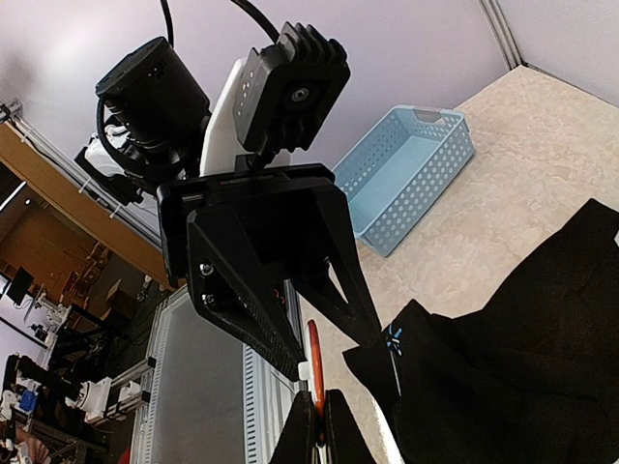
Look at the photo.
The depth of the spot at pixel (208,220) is 13.7 cm.
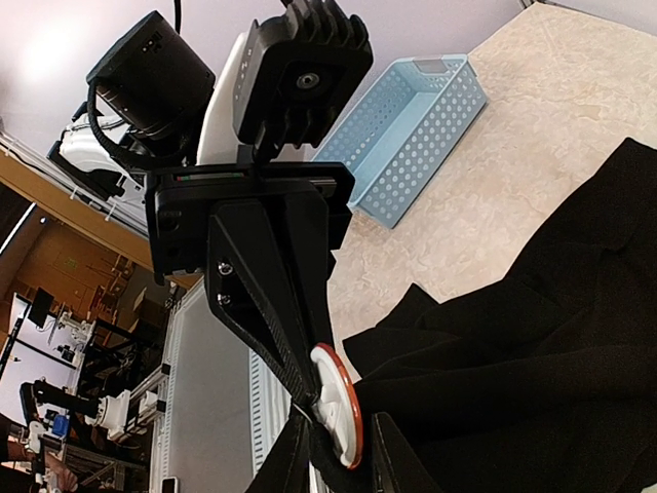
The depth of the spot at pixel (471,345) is 30.0 cm.
